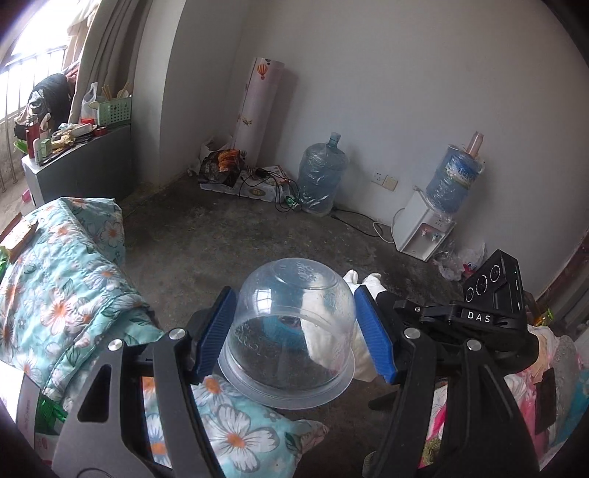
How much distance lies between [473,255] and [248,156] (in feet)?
5.802

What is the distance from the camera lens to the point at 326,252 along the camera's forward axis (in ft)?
3.798

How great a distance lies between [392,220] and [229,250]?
1.164 metres

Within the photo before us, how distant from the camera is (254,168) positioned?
4.471ft

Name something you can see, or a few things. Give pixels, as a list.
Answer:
- clear plastic bowl (291, 324)
- floral quilt (63, 287)
- water dispenser (423, 232)
- water jug (322, 180)
- grey cabinet (77, 162)

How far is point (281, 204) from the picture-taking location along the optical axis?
4.446 feet

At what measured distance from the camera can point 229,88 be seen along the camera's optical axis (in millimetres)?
1284

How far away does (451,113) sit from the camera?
1024 millimetres

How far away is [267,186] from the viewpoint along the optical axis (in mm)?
1294

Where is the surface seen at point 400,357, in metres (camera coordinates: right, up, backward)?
(0.038, -0.046, -0.068)

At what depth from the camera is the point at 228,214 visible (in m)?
1.155

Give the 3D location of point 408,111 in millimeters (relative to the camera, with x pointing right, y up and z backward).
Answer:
(685, 747, -1116)

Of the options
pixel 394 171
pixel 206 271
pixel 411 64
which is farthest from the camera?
pixel 394 171

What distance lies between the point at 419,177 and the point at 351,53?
0.920 m

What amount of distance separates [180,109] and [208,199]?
555 millimetres

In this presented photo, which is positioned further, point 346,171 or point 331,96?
point 346,171

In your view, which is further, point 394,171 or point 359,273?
point 394,171

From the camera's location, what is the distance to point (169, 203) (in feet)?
3.535
